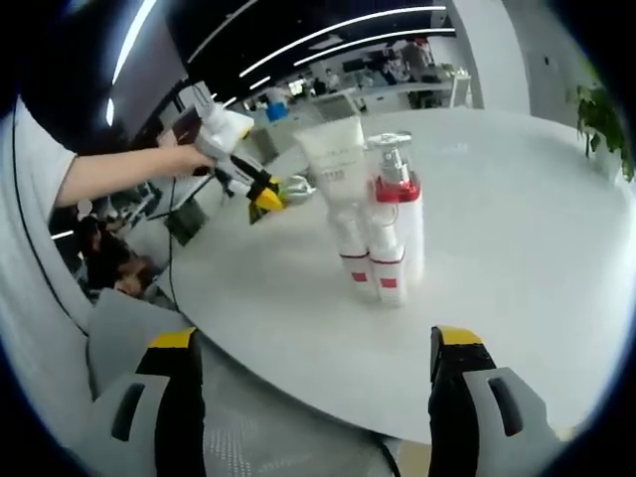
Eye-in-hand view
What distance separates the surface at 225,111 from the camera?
24.2cm

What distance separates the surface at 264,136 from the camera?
312.9cm

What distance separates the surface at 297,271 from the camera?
31.7cm

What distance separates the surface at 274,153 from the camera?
329.8cm

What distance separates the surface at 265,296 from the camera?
30.2cm

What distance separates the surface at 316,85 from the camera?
344.8cm

